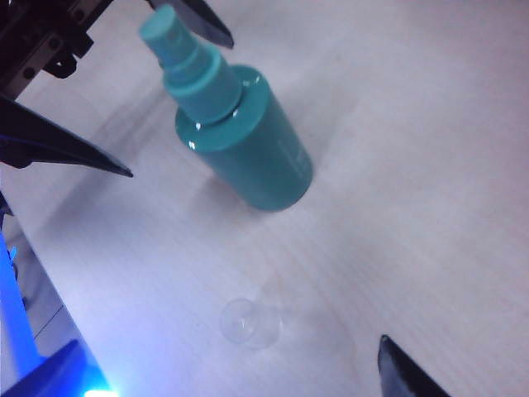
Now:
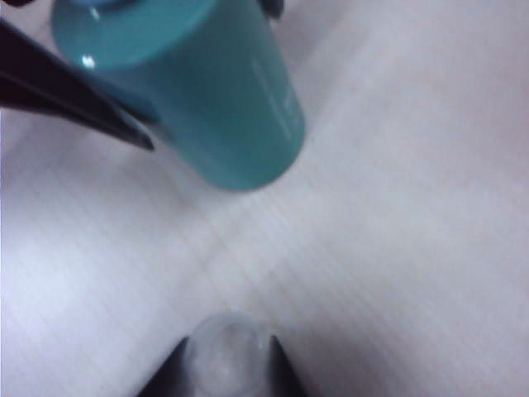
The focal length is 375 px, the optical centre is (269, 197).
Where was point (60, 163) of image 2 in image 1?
[155, 193]
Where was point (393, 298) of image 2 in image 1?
[377, 264]
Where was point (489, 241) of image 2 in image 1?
[434, 227]
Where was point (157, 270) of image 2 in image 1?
[226, 258]
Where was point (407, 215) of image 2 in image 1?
[385, 214]
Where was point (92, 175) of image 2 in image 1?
[178, 200]
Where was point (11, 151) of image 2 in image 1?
[118, 187]
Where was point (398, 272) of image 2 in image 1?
[380, 249]
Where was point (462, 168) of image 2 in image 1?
[418, 183]
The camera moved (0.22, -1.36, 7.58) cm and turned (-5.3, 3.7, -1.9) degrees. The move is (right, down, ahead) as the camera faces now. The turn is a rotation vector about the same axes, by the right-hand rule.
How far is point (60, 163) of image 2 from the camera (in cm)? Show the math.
Match in image 1: (155, 193)
Lens distortion: small
With the camera's turn undone = (155, 193) rotated by (5.3, -3.7, 1.9) degrees = (128, 153)
Shift in x = 128 - 60 = 68 px
Pixels from centre = 128 - 269 = -141 px
Depth = (focal length * move right - pixels from centre * move ahead) / shift = (375 * 0.22 - (-141) * 7.58) / 68 = (82.5 - (-1068.78)) / 68 = 1151.28 / 68 = 16.9 cm
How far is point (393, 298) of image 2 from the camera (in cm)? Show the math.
Match in image 1: (377, 264)
Lens distortion: small
With the camera's turn undone = (377, 264) rotated by (5.3, -3.7, 1.9) degrees = (348, 231)
Shift in y = 231 - 298 = -67 px
Pixels from centre = 231 - 197 = 34 px
Depth = (focal length * move down - pixels from centre * move ahead) / shift = (375 * (-1.36) - 34 * 7.58) / (-67) = (-510 - 257.72) / (-67) = -767.72 / (-67) = 11.5 cm
